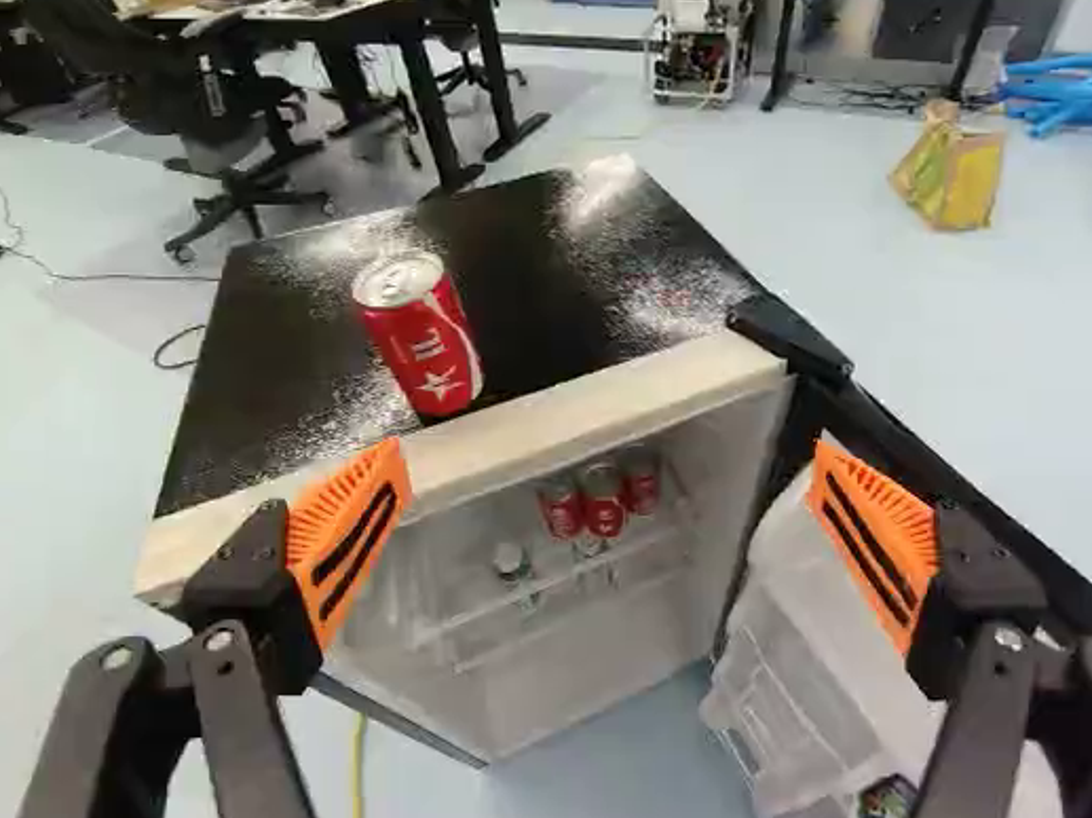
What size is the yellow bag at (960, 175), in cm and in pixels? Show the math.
True size ≈ 35.9 cm
Edges: (908, 154), (996, 191)
Size in the image = √((996 - 908)² + (191 - 154)²) = 95 px
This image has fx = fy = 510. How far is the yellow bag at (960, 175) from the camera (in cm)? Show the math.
Distance = focal length × true size / size in the image = 510 × 35.9 / 95 = 192.7 cm
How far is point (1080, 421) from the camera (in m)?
1.261
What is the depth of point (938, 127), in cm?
189.4
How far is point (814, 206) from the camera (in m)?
2.063
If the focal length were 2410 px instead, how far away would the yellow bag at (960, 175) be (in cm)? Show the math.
Distance = focal length × true size / size in the image = 2410 × 35.9 / 95 = 910.7 cm
